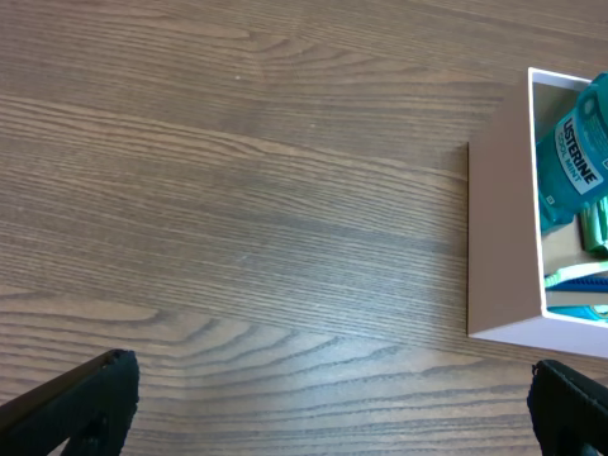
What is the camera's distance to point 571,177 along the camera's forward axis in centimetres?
29.3

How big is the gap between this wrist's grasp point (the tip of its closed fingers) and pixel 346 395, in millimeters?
227

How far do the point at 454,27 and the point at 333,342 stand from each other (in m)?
0.36

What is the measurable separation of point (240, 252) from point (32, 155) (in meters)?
0.19

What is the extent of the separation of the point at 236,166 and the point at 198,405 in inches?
7.56

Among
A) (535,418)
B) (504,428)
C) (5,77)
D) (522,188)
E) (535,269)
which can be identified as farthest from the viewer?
(5,77)

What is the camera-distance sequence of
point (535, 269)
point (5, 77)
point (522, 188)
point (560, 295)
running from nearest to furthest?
1. point (535, 269)
2. point (522, 188)
3. point (560, 295)
4. point (5, 77)

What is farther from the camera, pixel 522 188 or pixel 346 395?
pixel 346 395

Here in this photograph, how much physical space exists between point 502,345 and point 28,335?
14.04 inches

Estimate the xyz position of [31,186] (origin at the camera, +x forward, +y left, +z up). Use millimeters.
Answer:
(343, 218, 33)

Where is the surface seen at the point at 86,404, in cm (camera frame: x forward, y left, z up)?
(8.0, 4.1, -3.3)

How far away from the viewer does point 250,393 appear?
29.8 centimetres

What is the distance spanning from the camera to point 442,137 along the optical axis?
389 mm

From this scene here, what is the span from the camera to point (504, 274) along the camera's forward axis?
28.2 centimetres

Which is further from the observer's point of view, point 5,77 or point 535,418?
point 5,77

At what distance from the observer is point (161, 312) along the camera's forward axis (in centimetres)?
31.5

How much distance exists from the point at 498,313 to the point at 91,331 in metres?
0.29

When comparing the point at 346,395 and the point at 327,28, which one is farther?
the point at 327,28

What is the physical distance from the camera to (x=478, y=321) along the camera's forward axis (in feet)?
1.03

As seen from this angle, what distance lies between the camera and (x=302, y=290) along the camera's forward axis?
0.33m

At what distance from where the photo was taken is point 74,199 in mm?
342

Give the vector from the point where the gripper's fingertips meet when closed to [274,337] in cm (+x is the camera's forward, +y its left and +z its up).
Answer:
(21.8, 2.8, -4.9)

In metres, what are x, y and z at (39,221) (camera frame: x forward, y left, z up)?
(0.333, 0.205, 0.005)

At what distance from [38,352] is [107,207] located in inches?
4.56

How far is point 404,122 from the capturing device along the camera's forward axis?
0.39 metres

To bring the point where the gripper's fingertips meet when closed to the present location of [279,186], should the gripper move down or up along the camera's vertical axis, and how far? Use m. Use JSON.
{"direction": "up", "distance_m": 0.069}

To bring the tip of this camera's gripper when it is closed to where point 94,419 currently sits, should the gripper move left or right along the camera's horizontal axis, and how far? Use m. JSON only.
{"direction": "left", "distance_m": 0.047}
